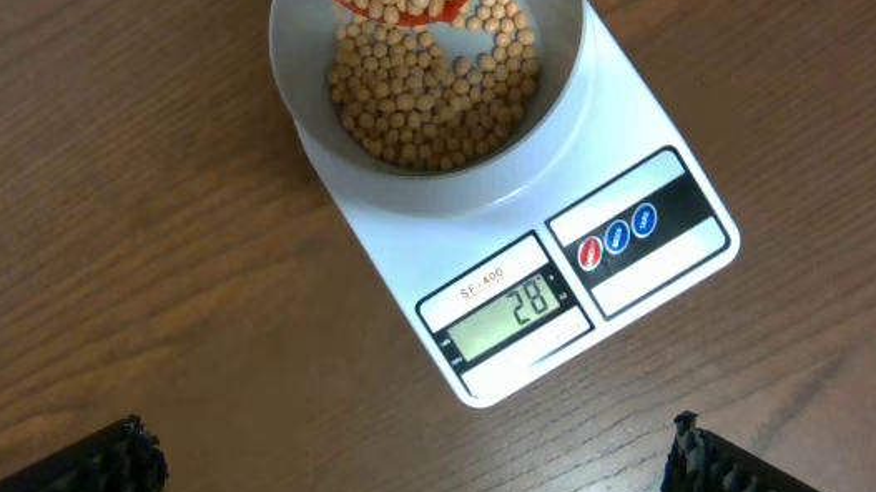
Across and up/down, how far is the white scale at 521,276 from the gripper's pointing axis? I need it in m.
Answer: The gripper should go 0.05 m right and 0.04 m down.
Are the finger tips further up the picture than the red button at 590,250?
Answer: No.
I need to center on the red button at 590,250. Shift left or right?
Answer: Right, no doubt.
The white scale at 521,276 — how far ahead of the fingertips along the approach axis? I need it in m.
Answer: 0.16 m forward.
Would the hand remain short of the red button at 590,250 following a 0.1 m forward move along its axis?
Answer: yes
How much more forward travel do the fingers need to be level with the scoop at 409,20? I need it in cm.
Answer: Close to 13 cm.
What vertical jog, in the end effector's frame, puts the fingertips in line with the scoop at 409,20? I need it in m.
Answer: The up/down move of the end effector in its own frame that lines it up with the scoop at 409,20 is 0.07 m up.
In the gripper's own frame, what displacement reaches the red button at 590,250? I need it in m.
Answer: In the gripper's frame, the offset from the fingertips to the red button at 590,250 is 0.08 m right, 0.03 m down and 0.16 m forward.
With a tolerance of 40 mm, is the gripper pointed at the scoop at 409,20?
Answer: no
